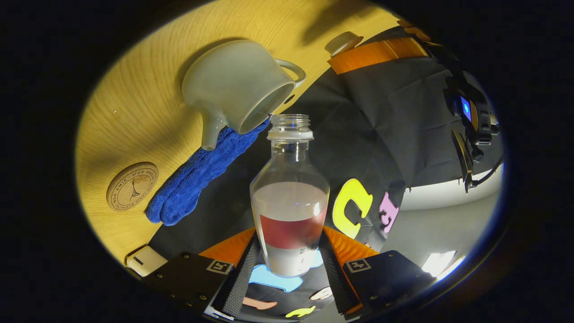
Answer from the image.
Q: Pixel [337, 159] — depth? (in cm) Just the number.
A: 65.8
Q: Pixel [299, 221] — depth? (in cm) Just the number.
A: 8.2
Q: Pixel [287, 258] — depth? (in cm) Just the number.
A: 9.8
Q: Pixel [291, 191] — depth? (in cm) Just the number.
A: 8.5
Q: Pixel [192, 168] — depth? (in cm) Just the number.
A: 19.2
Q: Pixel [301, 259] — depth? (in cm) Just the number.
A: 10.1
